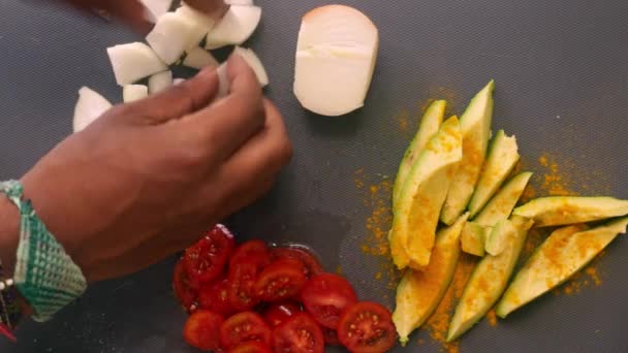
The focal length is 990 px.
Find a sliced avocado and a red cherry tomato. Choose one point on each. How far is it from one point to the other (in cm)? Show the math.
Sliced avocado: pixel (425, 197), depth ≈ 59.6 cm
Red cherry tomato: pixel (209, 255), depth ≈ 60.6 cm
Offset in the image plane ≈ 13.6 cm
Depth offset = 60.6 − 59.6 = 1.0 cm
Total distance = √(offset in the image plane² + depth offset²) = √(13.6² + 1.0²) = 13.6 cm
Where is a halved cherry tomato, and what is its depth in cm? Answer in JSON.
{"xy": [327, 298], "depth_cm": 59.4}
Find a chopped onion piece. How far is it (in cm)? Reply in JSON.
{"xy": [335, 60], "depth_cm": 60.2}
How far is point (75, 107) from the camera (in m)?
0.62
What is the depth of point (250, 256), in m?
0.60
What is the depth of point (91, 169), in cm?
48.7
